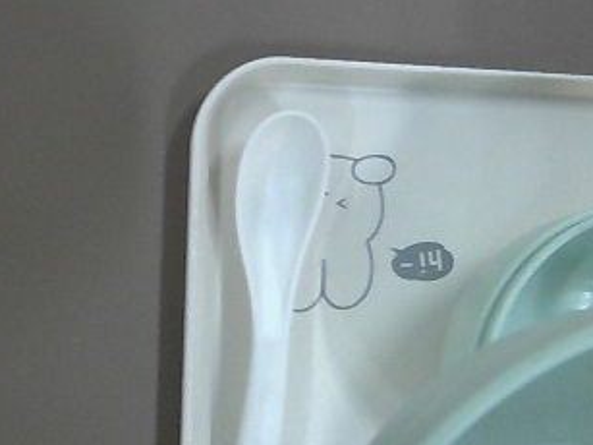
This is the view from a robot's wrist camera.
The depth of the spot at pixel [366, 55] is 36 cm.
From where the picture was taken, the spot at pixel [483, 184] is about 38 cm away.
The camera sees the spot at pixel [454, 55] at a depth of 37 cm.
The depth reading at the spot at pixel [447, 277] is 37 cm.
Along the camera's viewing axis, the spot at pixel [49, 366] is 31 cm out.
